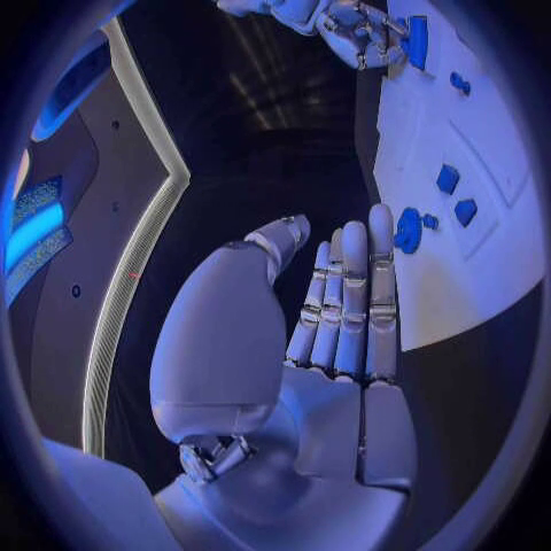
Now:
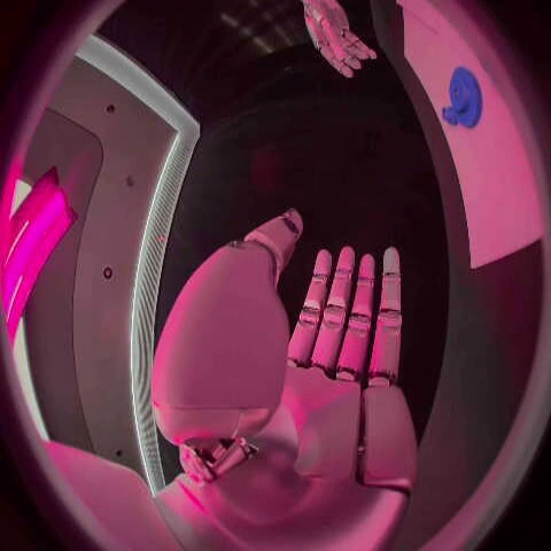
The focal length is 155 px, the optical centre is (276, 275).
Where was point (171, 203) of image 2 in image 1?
[150, 243]
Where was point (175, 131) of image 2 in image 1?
[167, 173]
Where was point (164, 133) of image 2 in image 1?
[156, 171]
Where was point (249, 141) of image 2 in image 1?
[234, 209]
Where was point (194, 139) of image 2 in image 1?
[182, 187]
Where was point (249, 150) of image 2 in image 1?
[233, 218]
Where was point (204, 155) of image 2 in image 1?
[190, 207]
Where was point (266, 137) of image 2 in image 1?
[250, 210]
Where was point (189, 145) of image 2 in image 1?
[177, 192]
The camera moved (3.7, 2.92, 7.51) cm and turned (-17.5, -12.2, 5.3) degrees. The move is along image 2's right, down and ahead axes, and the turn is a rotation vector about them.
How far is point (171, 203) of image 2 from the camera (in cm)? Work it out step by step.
Match in image 1: (150, 243)
Lens distortion: too large to triangulate
Depth by eye ≈ 133.9 cm
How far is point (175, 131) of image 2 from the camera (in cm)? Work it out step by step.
Match in image 1: (167, 173)
Lens distortion: too large to triangulate
Depth by eye ≈ 114.7 cm
